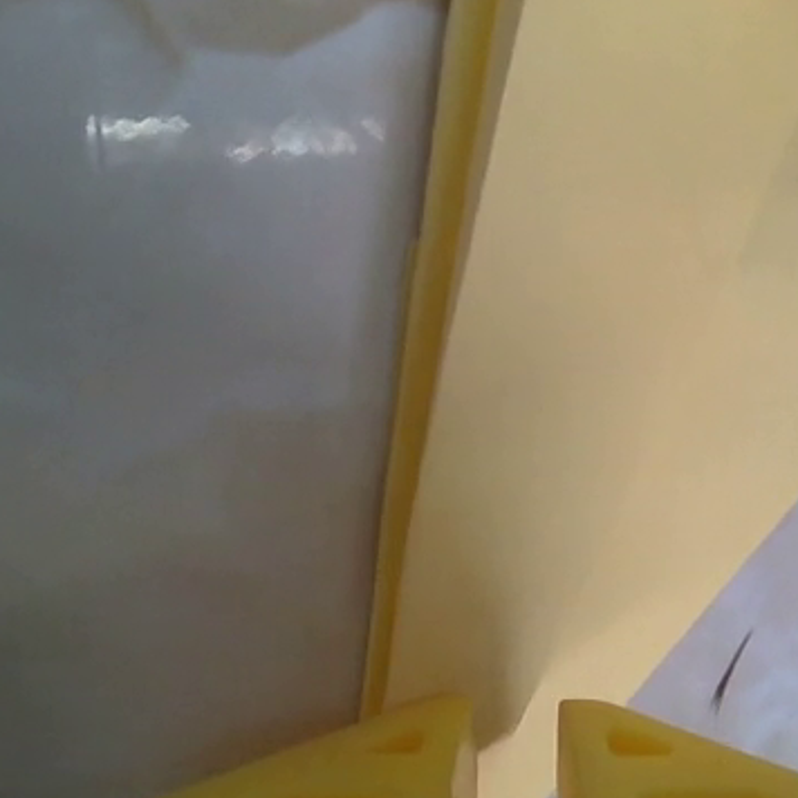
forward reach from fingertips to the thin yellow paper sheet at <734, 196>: 3.1cm
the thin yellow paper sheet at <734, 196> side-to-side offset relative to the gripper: right by 2.4cm
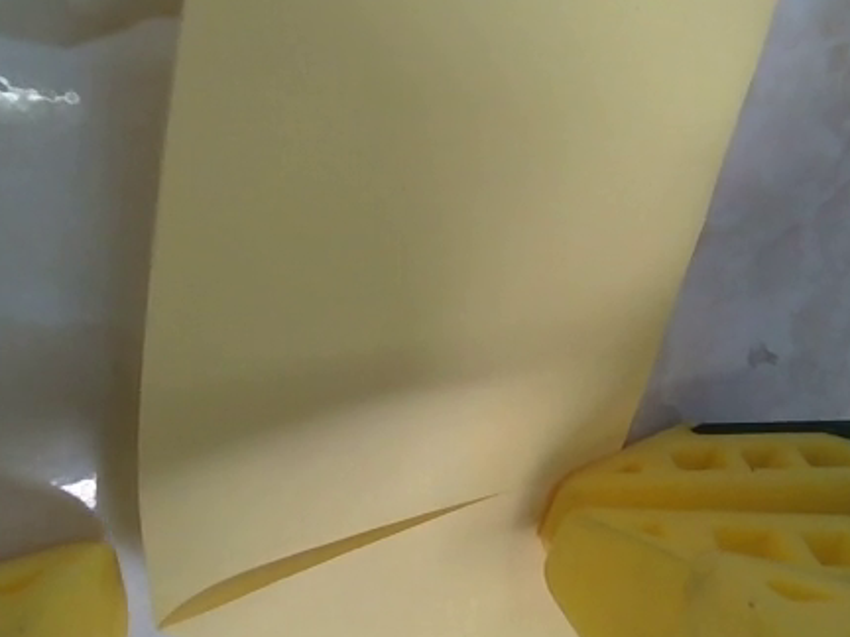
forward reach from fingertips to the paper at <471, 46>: 4.1cm
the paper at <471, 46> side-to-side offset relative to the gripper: right by 0.9cm
